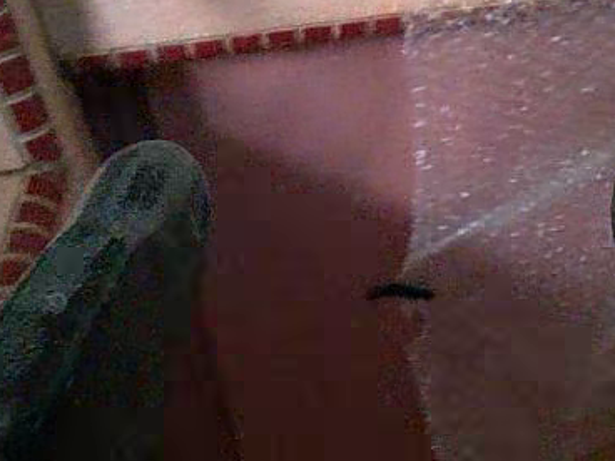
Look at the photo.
[request] How far away does point x=117, y=393 sit from the point where this was shot? Tell me briefly.
[reply] Along the camera's viewing axis, point x=117, y=393 is 72 millimetres out.
[request] From the camera's point of view, which is nearer: point x=30, y=207 or point x=425, y=136? Tell me briefly.
[reply] Looking at point x=30, y=207 and point x=425, y=136, the camera sits closer to point x=30, y=207.
[request] What's the range from the camera to point x=356, y=147? Tell me briefly.
[reply] Point x=356, y=147 is at a depth of 466 millimetres.
[request] In this image, which is closer: point x=82, y=212 or point x=321, y=24? Tell me briefly.
[reply] Of the two, point x=82, y=212 and point x=321, y=24, the one nearest the camera is point x=82, y=212.
[request] Could you tell me how far apart point x=117, y=393 and point x=356, y=147 really are? Tell me briefly.
[reply] The direct distance between point x=117, y=393 and point x=356, y=147 works out to 404 millimetres.
[request] Quick one: depth of point x=371, y=45? Tell me briefly.
[reply] Seen from the camera, point x=371, y=45 lies at a depth of 408 millimetres.
